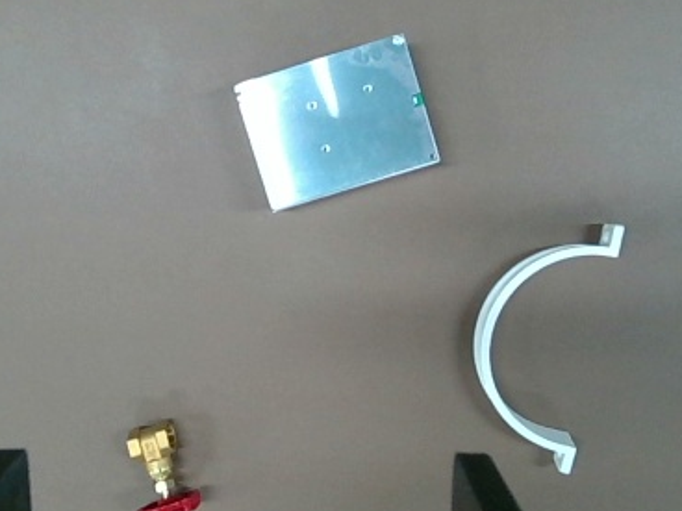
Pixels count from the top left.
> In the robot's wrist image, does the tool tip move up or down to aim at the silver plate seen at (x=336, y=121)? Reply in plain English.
In my own camera frame, to point at the silver plate seen at (x=336, y=121) I have to go up.
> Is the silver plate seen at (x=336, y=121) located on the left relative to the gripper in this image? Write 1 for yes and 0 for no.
0
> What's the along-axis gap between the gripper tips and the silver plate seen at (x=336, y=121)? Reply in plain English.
Along where the gripper points, the separation between its tips and the silver plate seen at (x=336, y=121) is 37.5 cm.
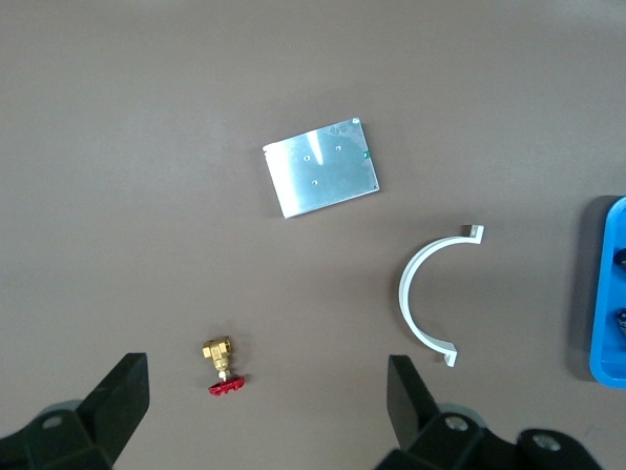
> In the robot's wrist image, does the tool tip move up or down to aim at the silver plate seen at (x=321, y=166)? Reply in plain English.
In my own camera frame, to point at the silver plate seen at (x=321, y=166) I have to go up.
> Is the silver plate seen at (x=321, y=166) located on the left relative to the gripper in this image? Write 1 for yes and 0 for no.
0
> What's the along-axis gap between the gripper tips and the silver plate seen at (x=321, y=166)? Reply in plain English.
Along where the gripper points, the separation between its tips and the silver plate seen at (x=321, y=166) is 37.6 cm.
